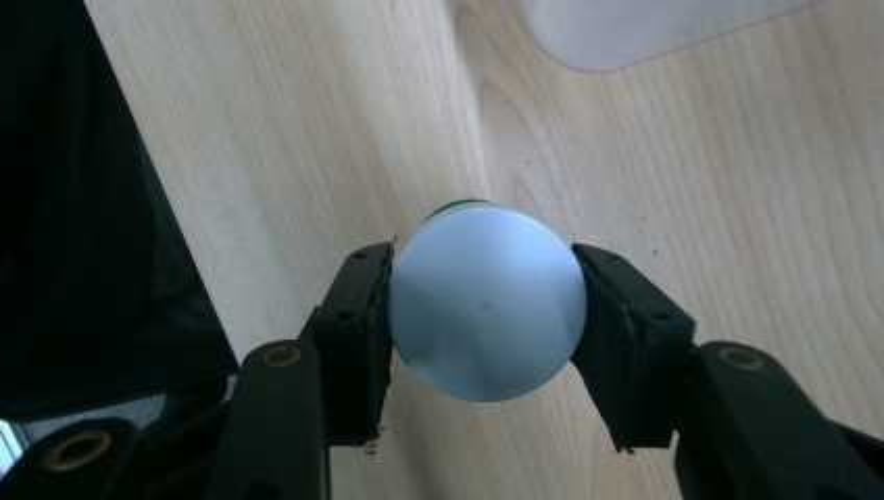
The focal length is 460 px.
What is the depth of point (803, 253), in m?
0.177
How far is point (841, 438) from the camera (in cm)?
5.2
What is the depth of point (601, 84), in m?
0.171
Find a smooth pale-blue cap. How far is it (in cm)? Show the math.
Pixel: (486, 315)
Edges: (399, 260), (575, 348)
Size in pixels = √((575 - 399)² + (348 - 260)²) = 197 px
True size ≈ 3.9 cm
Depth = focal length · true size / size in pixels = 460 · 3.9 / 197 = 9.1 cm
